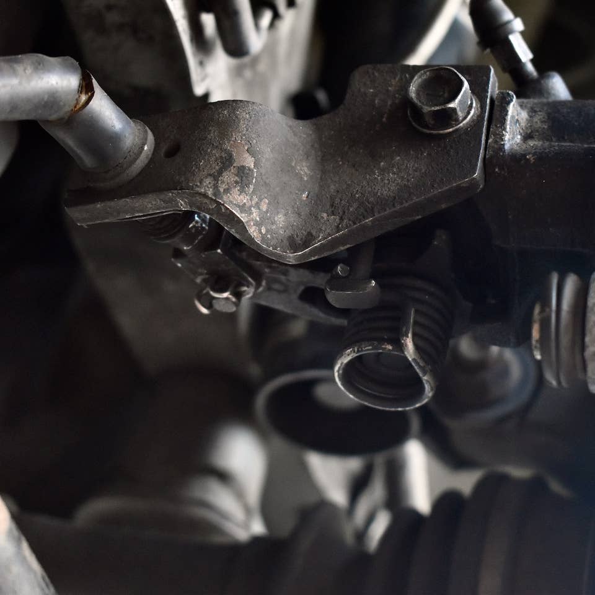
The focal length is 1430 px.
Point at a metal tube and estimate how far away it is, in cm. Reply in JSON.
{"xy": [96, 133], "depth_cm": 32.5}
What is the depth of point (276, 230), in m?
0.332
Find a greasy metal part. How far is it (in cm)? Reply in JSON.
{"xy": [288, 172], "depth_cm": 33.7}
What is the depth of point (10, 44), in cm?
38.4
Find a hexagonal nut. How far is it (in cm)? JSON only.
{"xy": [440, 100], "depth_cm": 33.5}
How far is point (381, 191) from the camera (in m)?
0.335
